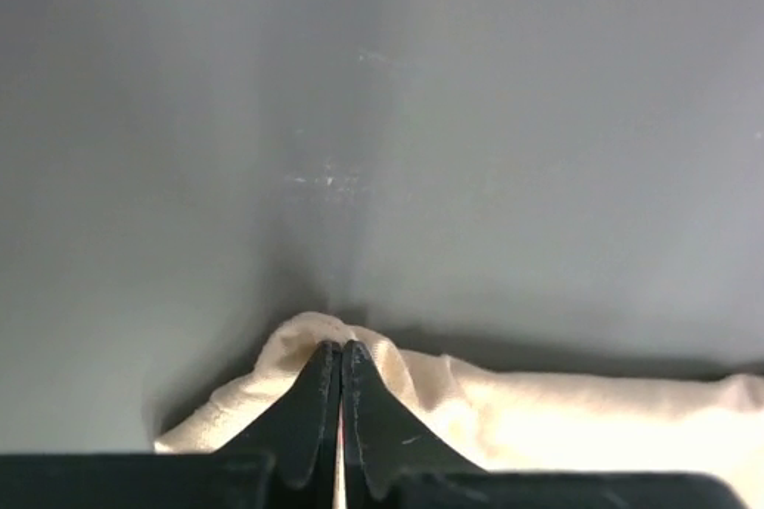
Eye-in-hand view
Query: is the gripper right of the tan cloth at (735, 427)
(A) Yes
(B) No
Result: (B) No
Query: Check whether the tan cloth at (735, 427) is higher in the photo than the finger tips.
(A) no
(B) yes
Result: (A) no
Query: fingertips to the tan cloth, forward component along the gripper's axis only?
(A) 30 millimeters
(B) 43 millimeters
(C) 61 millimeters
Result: (A) 30 millimeters
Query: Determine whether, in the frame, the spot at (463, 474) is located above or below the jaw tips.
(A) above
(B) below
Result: (B) below
